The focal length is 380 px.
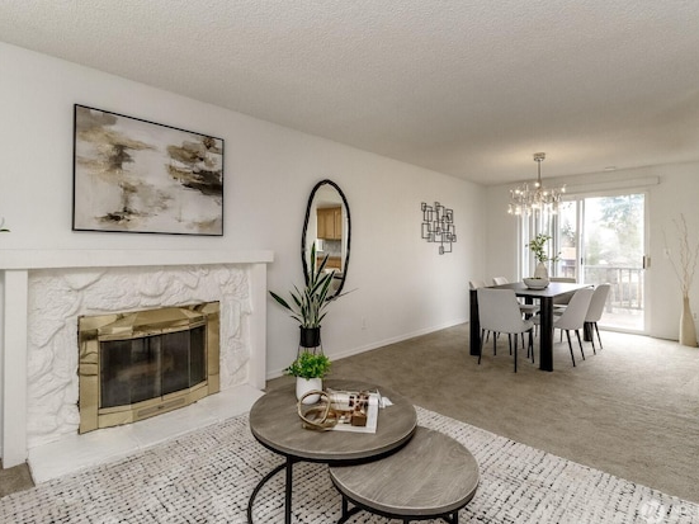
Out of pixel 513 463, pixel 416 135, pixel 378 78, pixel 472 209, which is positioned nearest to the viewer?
pixel 513 463

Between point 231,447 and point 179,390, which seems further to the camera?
point 179,390

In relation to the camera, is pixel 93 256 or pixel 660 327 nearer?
pixel 93 256

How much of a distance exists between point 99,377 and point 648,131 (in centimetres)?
531

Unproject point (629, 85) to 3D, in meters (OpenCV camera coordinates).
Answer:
(2.07, -1.30, 2.76)

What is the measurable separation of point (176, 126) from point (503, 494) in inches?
130

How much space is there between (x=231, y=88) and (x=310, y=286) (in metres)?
1.85

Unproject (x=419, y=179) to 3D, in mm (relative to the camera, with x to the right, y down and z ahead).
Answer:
(1015, -1200, 5457)

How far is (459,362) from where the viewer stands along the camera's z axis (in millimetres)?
4160

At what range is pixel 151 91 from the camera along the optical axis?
2.86m

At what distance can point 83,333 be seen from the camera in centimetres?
251

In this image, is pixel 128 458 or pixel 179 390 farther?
pixel 179 390

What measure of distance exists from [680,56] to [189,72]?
3229 millimetres

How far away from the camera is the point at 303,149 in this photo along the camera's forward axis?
3.92 metres

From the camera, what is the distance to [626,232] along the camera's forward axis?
18.5 feet

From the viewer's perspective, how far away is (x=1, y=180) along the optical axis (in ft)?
7.45

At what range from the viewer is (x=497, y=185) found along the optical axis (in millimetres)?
6889

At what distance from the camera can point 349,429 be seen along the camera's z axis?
5.58 feet

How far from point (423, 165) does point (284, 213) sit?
2.51 meters

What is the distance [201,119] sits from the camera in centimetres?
315

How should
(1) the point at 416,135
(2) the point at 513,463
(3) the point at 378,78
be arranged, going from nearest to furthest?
(2) the point at 513,463 → (3) the point at 378,78 → (1) the point at 416,135

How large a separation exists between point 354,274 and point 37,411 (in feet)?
9.89

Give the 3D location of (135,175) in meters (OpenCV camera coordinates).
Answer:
(-1.56, -0.63, 2.74)
